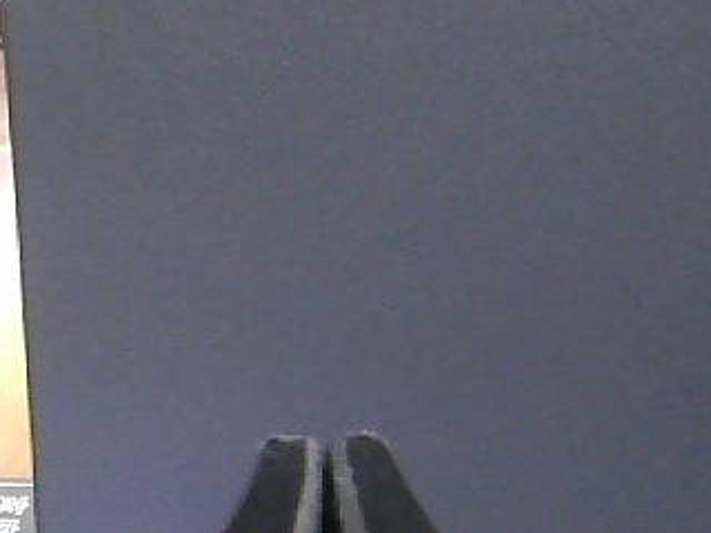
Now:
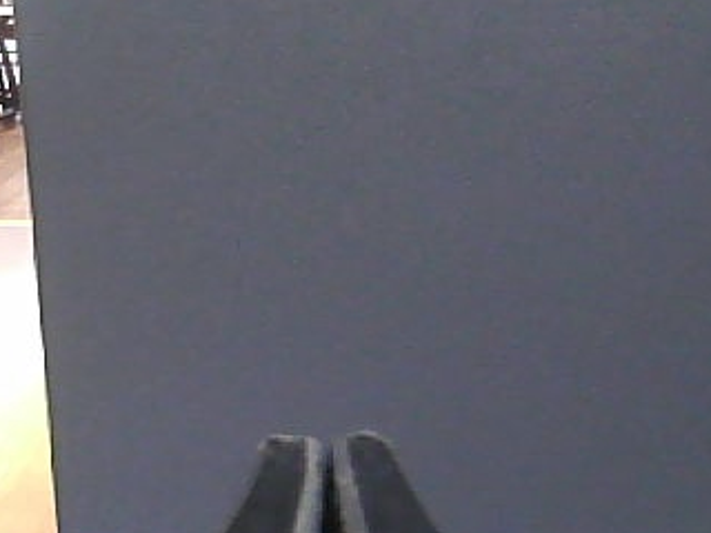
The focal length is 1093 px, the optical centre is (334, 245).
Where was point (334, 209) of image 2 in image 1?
[320, 138]
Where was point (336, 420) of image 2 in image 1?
[314, 351]
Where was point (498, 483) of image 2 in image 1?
[473, 417]
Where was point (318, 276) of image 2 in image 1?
[302, 205]
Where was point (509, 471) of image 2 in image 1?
[485, 406]
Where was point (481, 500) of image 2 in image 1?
[455, 434]
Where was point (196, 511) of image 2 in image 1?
[171, 436]
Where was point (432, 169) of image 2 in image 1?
[421, 101]
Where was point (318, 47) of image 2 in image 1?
out of view
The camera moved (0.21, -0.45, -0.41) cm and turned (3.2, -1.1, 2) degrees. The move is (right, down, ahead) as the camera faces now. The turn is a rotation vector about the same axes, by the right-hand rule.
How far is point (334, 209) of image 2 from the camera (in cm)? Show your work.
In image 1: (320, 138)
Lens distortion: small
With the camera's turn undone = (320, 138) rotated by (-3.2, 1.1, -2) degrees = (338, 200)
Parallax in y = 200 - 209 = -9 px, too small to triangulate
Estimated depth ≈ 47.7 cm
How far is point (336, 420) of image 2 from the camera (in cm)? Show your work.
In image 1: (314, 351)
Lens distortion: small
With the camera's turn undone = (314, 351) rotated by (-3.2, 1.1, -2) degrees = (340, 413)
Parallax in y = 413 - 420 = -7 px, too small to triangulate
Estimated depth ≈ 50.6 cm
